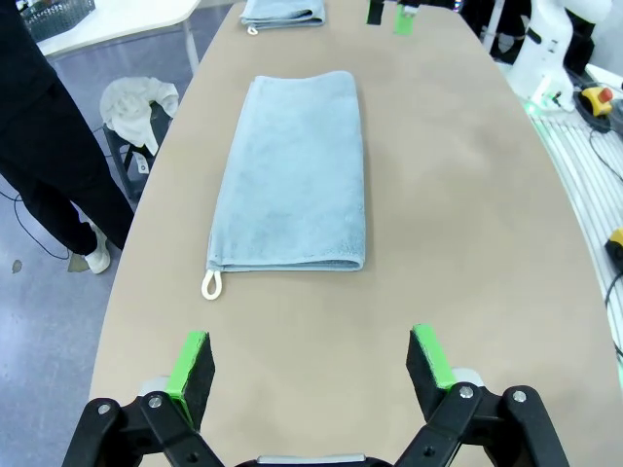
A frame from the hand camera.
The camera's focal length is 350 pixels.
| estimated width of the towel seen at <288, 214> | 6.9 in. |
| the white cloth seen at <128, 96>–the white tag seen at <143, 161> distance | 10.9 in. |
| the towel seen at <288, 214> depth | 15.9 in. |
